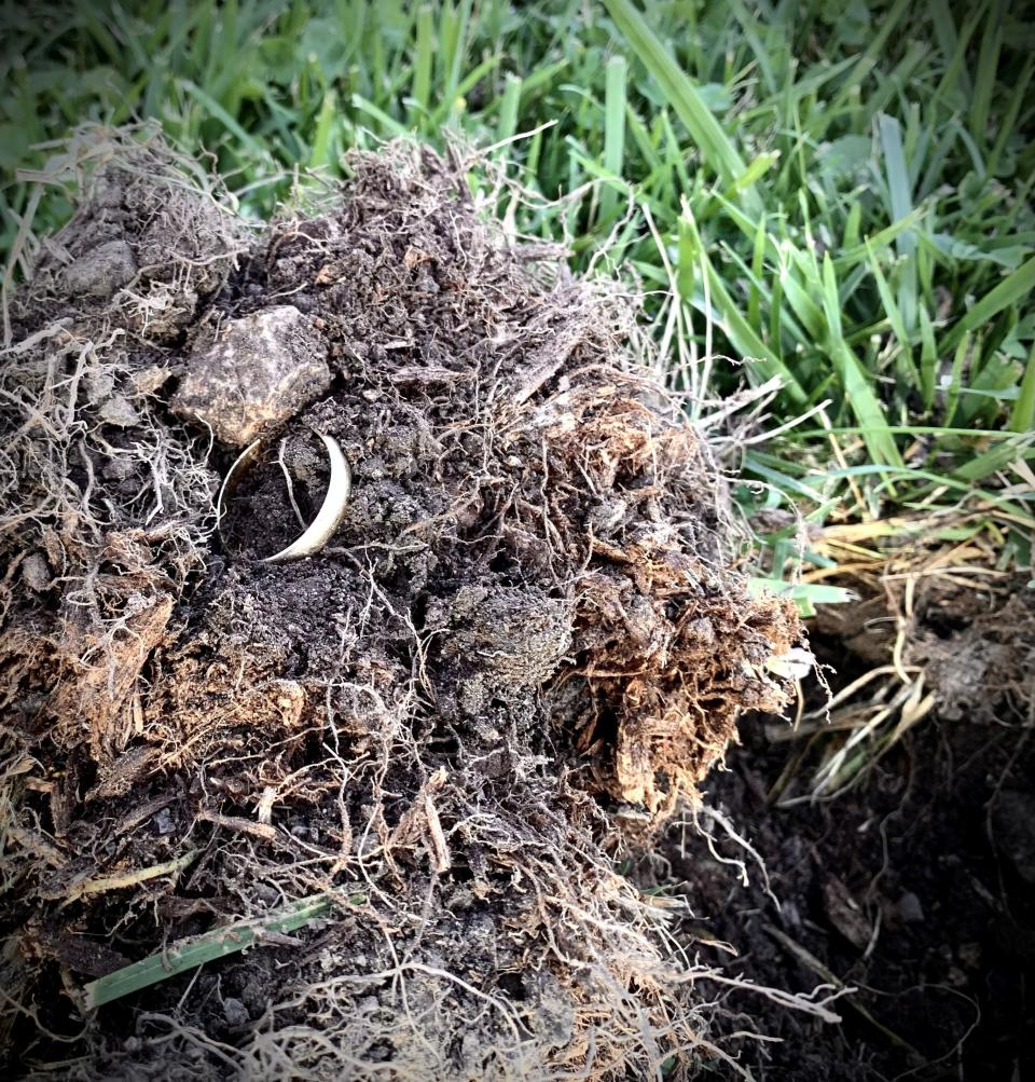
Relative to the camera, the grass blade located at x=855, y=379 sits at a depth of 0.286m.
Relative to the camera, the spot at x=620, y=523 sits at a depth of 0.245m.
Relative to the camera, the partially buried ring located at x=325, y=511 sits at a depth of 0.233m.
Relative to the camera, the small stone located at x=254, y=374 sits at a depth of 0.237m.
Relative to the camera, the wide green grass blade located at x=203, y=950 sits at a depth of 0.213m.
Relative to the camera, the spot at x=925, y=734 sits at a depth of 0.301m.
